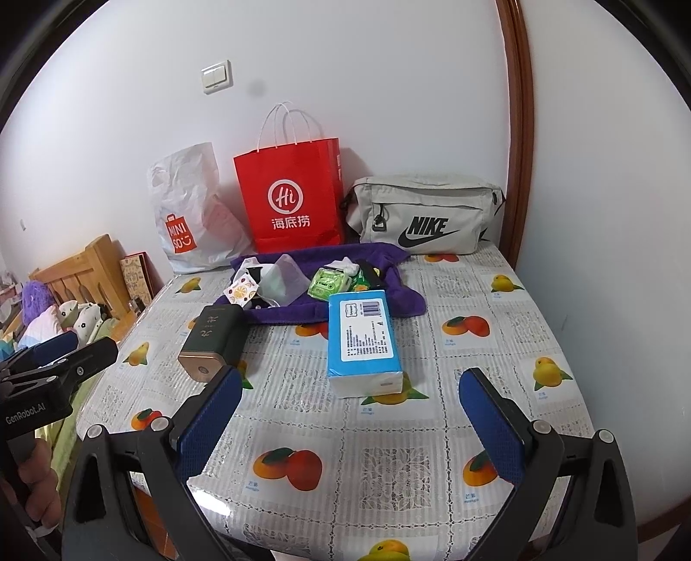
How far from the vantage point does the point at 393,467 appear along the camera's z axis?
0.830ft

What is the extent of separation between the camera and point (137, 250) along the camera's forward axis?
0.797 m

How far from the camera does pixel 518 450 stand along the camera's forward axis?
5.8 cm

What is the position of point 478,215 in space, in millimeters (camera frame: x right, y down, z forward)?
(301, -185, 559)

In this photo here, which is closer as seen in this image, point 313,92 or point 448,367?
point 448,367

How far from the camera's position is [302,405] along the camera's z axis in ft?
1.076

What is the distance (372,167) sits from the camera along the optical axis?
25.39 inches

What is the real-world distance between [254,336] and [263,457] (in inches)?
8.85

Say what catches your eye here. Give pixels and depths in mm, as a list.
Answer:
- blue tissue pack (365, 341): 338 mm
- pale pouch (283, 281): 517 mm
- red paper bag (292, 199): 576 mm
- grey Nike bag (423, 220): 567 mm
- fruit-print packet (242, 291): 470 mm
- dark box (212, 341): 350 mm

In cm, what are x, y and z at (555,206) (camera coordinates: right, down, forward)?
(49.8, -21.1, 48.1)

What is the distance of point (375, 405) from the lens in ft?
1.058

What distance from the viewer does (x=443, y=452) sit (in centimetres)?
25.9

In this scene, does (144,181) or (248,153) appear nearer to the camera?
(248,153)

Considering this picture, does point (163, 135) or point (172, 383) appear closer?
point (172, 383)

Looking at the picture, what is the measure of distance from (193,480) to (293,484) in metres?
0.135

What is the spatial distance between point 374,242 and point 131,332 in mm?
630

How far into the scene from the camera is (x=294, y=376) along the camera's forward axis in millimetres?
371

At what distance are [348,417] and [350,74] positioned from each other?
2.390 ft
